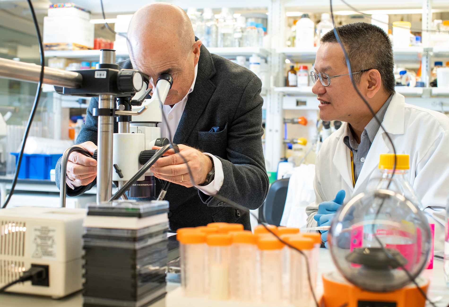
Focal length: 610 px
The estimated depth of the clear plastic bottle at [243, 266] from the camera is 107cm.
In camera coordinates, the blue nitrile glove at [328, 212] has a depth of 160cm.
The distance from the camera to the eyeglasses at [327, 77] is 192cm.
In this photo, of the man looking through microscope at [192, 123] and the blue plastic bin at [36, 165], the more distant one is the blue plastic bin.
